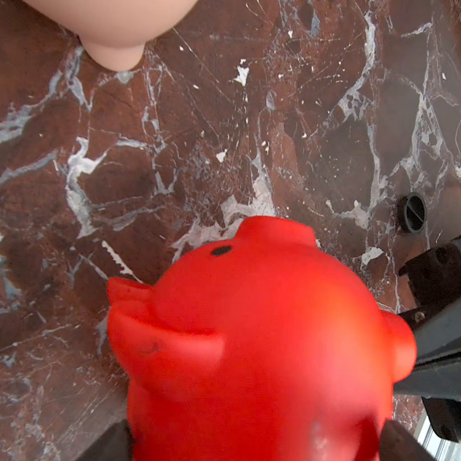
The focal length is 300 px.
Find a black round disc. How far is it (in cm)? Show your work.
Location: (413, 211)
Endpoints: (411, 193), (411, 233)
Span in the image = 233 - 193 = 40 px
Real span ≈ 3.3 cm
Depth = focal length × real span / span in the image = 300 × 3.3 / 40 = 24.8 cm
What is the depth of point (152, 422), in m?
0.087
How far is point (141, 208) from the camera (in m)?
0.153
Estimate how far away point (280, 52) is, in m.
0.197
